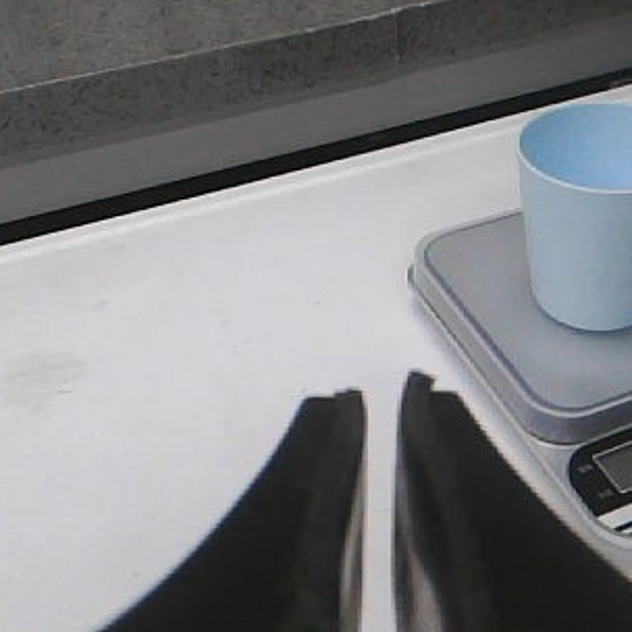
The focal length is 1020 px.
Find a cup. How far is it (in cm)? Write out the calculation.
Position in the image: (608, 167)
Endpoints: (609, 102), (609, 329)
Apparent span = 329 − 102 = 227 px
Physical span ≈ 10.1 cm
Distance = focal length × physical span / apparent span = 1020 × 10.1 / 227 = 45.4 cm
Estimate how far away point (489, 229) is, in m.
0.528
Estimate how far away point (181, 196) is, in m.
0.652
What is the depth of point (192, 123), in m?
0.622
